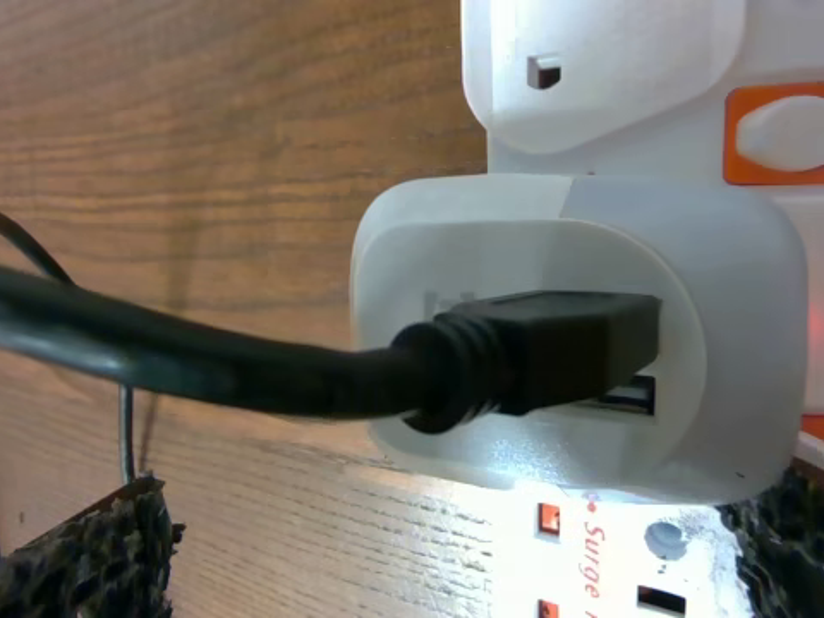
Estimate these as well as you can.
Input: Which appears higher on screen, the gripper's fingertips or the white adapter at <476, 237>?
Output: the white adapter at <476, 237>
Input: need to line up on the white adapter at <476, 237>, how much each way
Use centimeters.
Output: 0.7 centimetres right and 4.8 centimetres up
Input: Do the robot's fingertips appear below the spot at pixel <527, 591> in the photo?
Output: no
